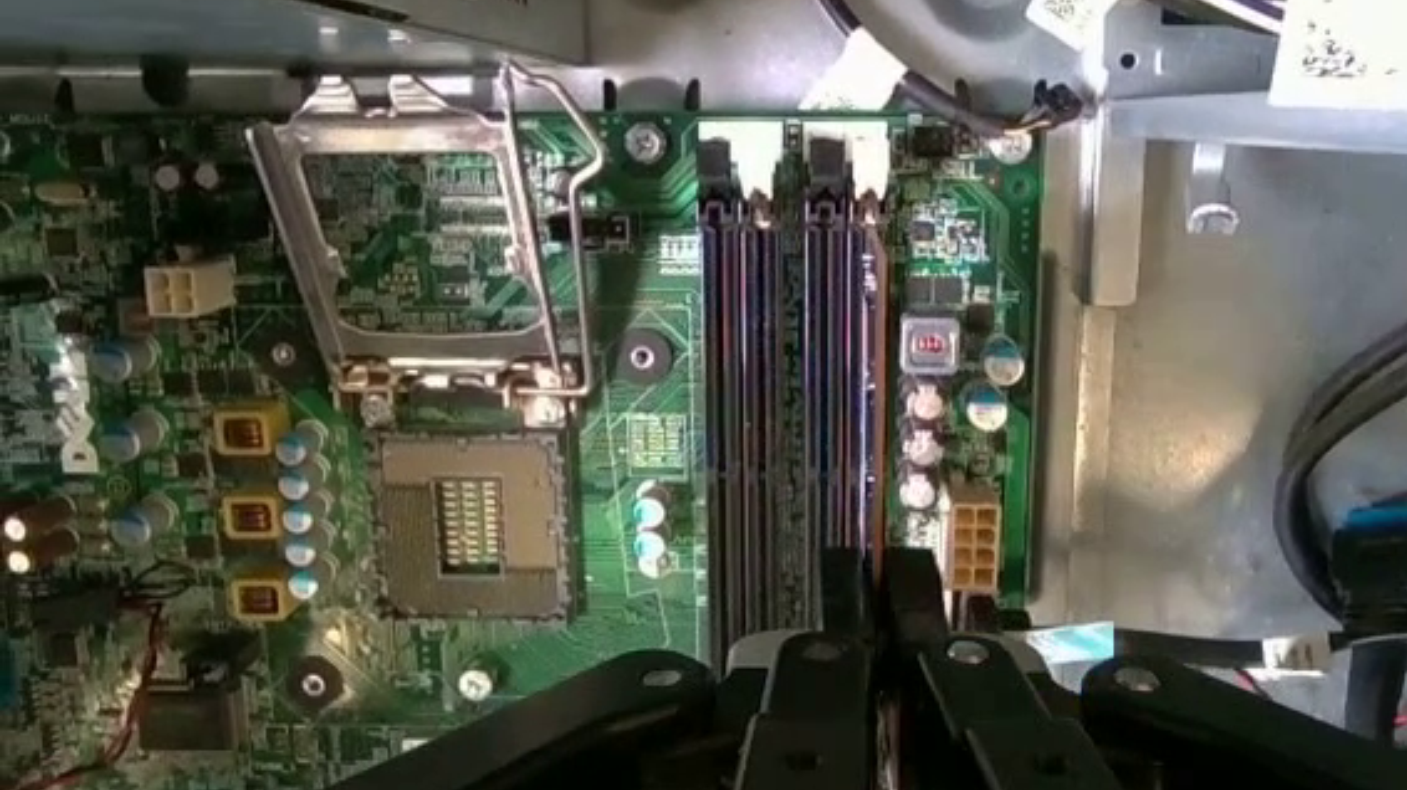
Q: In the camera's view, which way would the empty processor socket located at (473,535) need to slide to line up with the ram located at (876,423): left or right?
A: right
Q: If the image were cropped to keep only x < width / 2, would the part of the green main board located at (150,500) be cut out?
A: no
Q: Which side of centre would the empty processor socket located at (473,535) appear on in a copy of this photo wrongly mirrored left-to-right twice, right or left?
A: left
